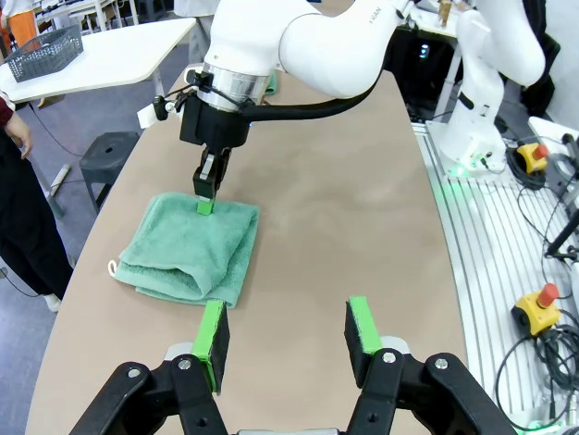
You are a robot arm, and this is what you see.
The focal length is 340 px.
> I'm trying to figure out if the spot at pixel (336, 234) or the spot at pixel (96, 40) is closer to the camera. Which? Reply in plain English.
Comparing the spot at pixel (336, 234) and the spot at pixel (96, 40), the smaller distance from the camera belongs to the spot at pixel (336, 234).
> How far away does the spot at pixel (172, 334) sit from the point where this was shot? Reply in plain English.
The estimated depth of the spot at pixel (172, 334) from the camera is 40.9 cm.
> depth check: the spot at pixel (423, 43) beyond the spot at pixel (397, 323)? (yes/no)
yes
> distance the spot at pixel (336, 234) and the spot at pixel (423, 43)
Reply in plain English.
The distance from the spot at pixel (336, 234) to the spot at pixel (423, 43) is 216.1 cm.
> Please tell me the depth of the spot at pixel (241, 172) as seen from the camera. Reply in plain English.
From the lens, the spot at pixel (241, 172) is about 60.1 cm away.
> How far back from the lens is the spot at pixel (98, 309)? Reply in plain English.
The spot at pixel (98, 309) has a depth from the camera of 42.4 cm.
